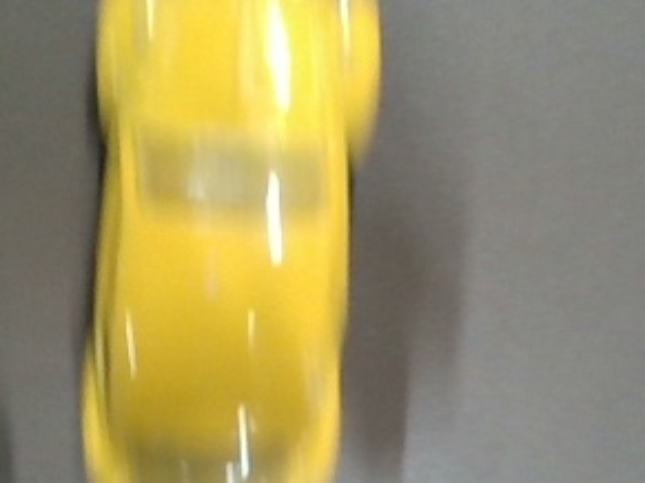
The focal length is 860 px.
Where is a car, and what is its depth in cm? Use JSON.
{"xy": [224, 249], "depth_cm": 12.5}
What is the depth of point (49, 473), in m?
0.162
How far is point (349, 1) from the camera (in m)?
0.141
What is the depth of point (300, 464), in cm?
13.7
